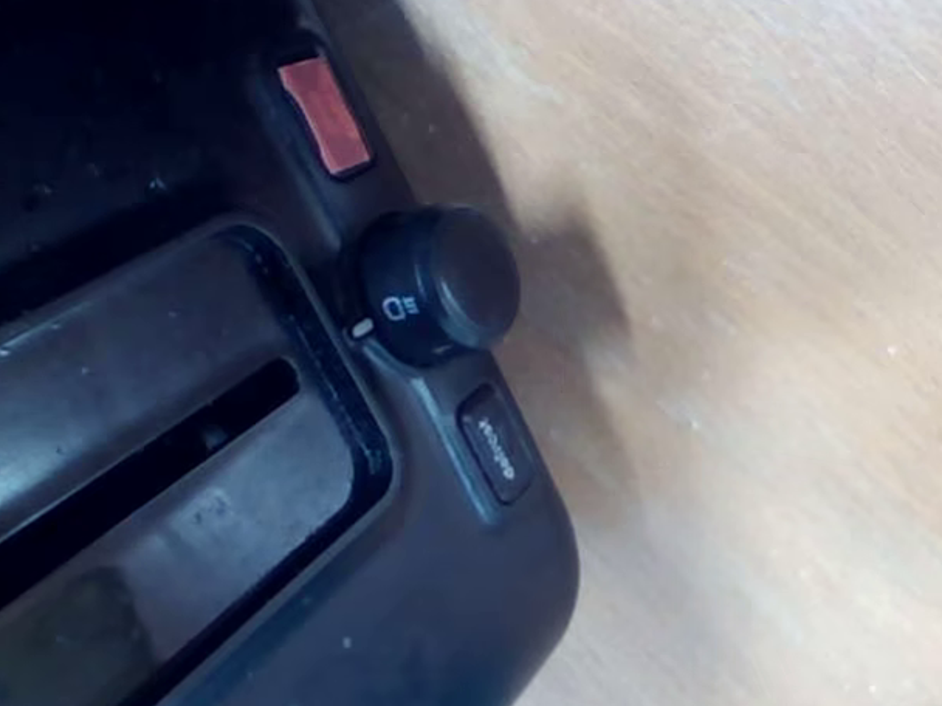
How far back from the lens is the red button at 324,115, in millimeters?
It's roughly 260 mm from the lens.

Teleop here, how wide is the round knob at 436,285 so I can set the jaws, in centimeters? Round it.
My estimate is 4 cm.

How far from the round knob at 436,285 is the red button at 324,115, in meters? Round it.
About 0.05 m.

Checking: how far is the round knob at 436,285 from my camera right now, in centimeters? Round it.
Maybe 25 cm.

